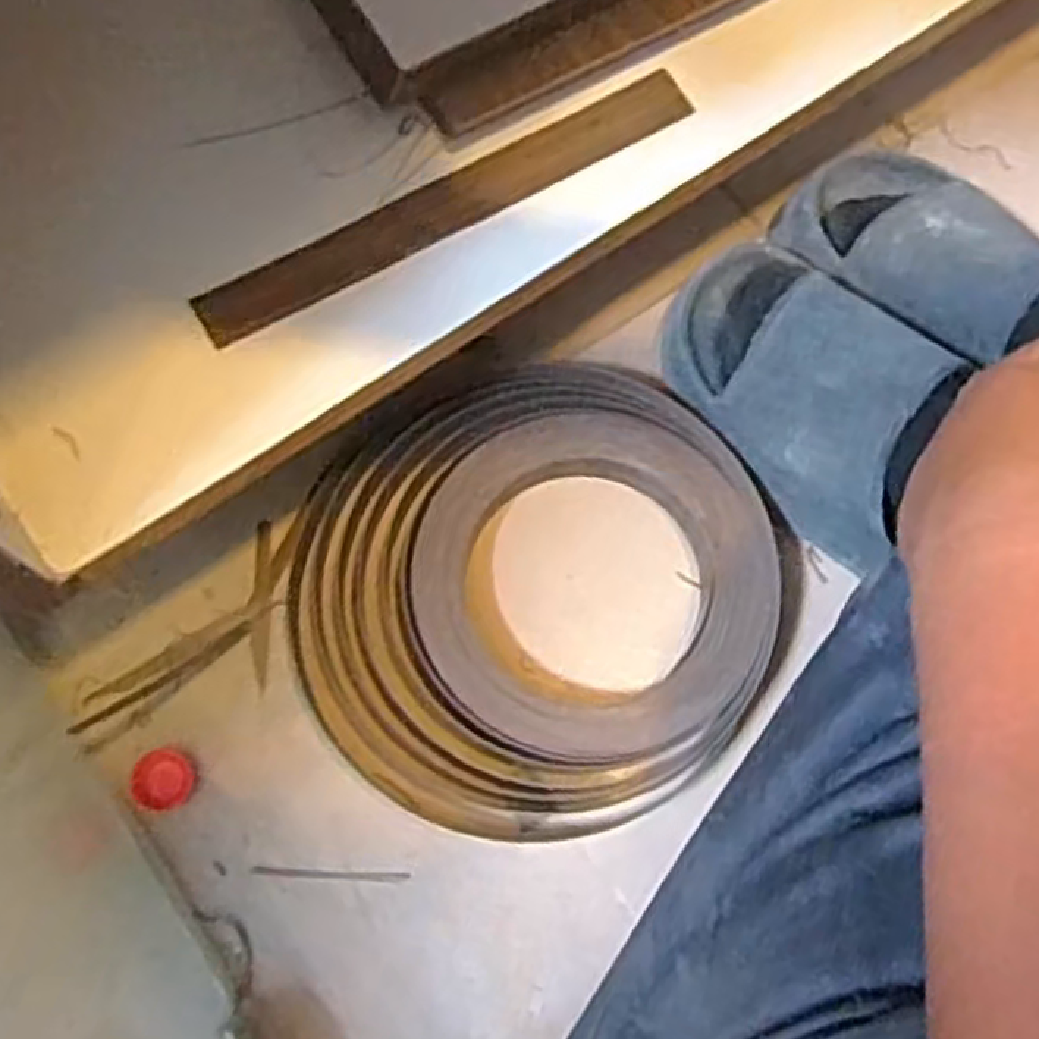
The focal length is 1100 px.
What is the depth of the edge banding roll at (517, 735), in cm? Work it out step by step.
Endpoints: (285, 600), (785, 600)
Physical size ≈ 26.2 cm
Size in pixels = 785 − 285 = 500 px
Distance from the camera = focal length × physical size ÷ size in pixels = 1100 × 26.2 ÷ 500 = 57.6 cm
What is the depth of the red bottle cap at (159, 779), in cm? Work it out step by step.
Endpoints: (129, 779), (198, 779)
Physical size ≈ 3.5 cm
Size in pixels = 198 − 129 = 69 px
Distance from the camera = focal length × physical size ÷ size in pixels = 1100 × 3.5 ÷ 69 = 55.8 cm
